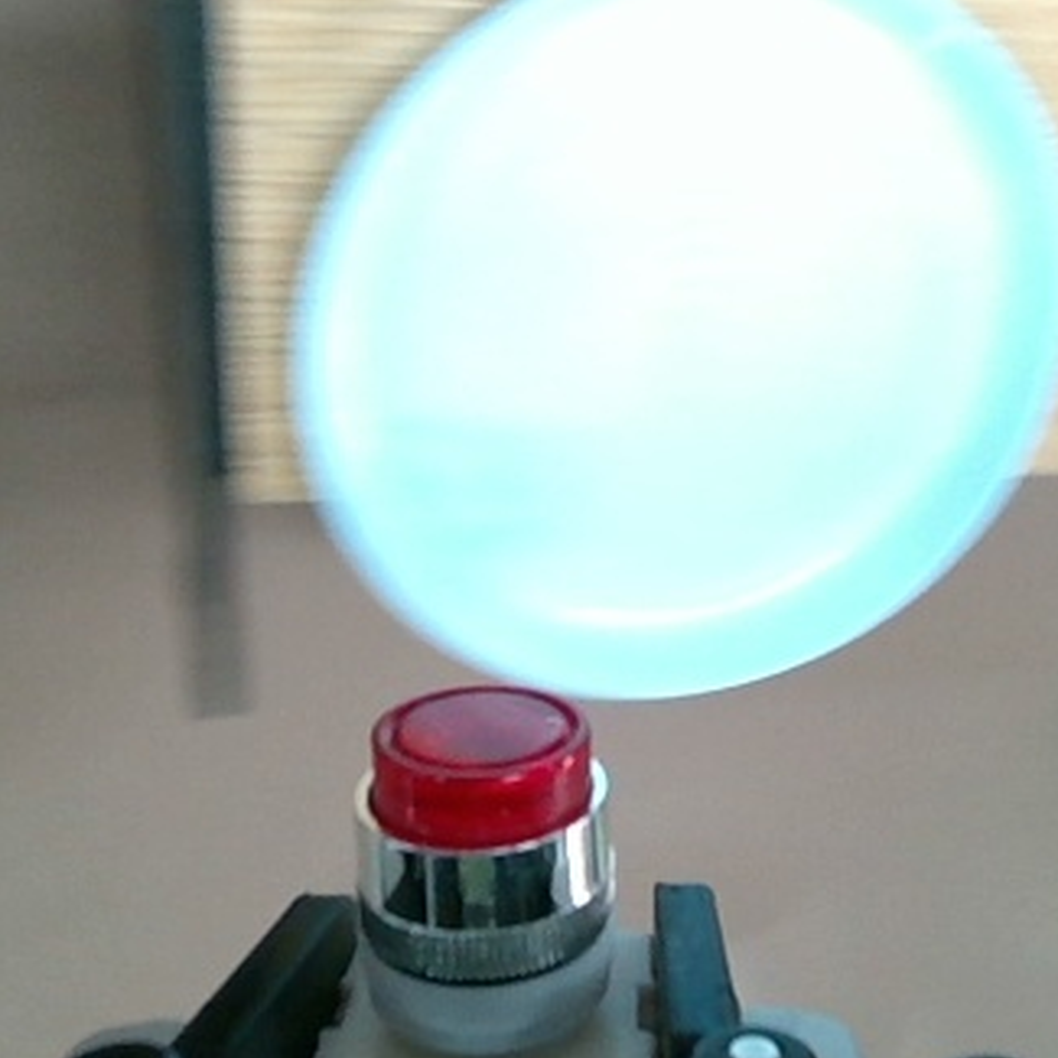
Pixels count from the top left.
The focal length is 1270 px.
Operator: If the arm's fingers were set just wide enough for the red button at (476,766), would they be too narrow for the plate at (691,271)?
Robot: yes
Operator: With col = int(2 * x / width), which index would the plate at (691,271) get, column 0 or column 1?
Robot: column 1
